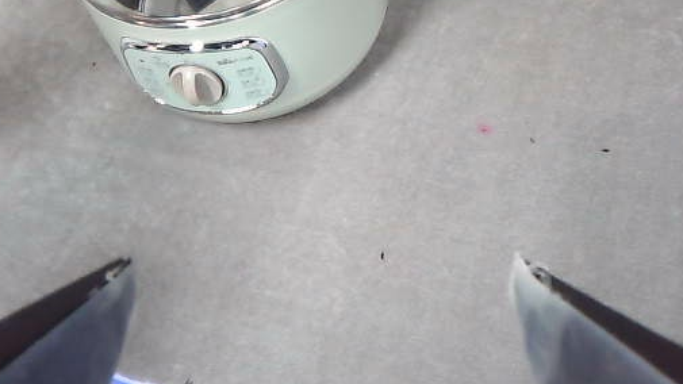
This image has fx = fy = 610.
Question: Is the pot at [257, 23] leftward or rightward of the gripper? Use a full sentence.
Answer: Relative to my fingers, the pot at [257, 23] is on my left.

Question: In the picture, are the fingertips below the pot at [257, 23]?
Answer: Yes.

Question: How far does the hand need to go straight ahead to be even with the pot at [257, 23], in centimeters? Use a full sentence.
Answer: The approach depth from the fingertips to the pot at [257, 23] is about 30.0 cm.

